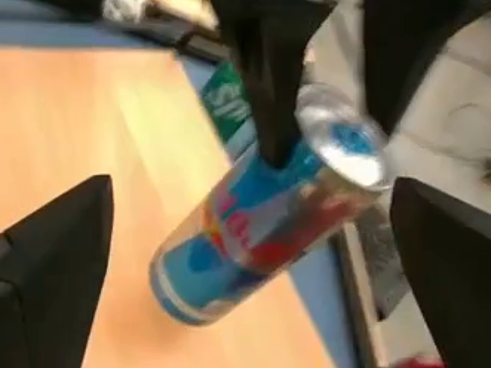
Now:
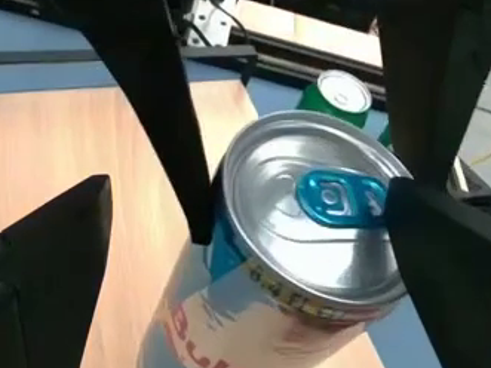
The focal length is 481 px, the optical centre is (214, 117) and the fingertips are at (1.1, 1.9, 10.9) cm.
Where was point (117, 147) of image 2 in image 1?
[76, 105]
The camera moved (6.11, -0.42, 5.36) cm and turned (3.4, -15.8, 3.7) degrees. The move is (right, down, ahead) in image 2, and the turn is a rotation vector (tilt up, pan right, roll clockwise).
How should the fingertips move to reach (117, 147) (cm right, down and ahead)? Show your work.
In image 1: (76, 105)
Lens distortion: small
Corrected for the turn = (76, 105) rotated by (-3.4, 15.8, -3.7) degrees = (213, 138)
Disparity in x = 213 - 117 = 96 px
Pixels from centre = 213 - 214 = -1 px
Depth = (focal length * move right - pixels from centre * move ahead) / disparity = (481 * 6.11 - (-1) * 5.36) / 96 = (2938.91 - (-5.36)) / 96 = 2944.27 / 96 = 30.7 cm
Right of the camera = (x - centre x) * depth / focal length = (117 - 214) * 30.7 / 481 = -6.2 cm
Down from the camera = (y - centre y) * depth / focal length = (147 - 117) * 30.7 / 481 = 1.9 cm
From the fingertips = (right, down, depth) - fingertips = (-6.2, 1.9, 30.7) - (1.1, 1.9, 10.9) = (-7.3, 0.0, 19.8) cm
Is that point where the fingertips would close? no
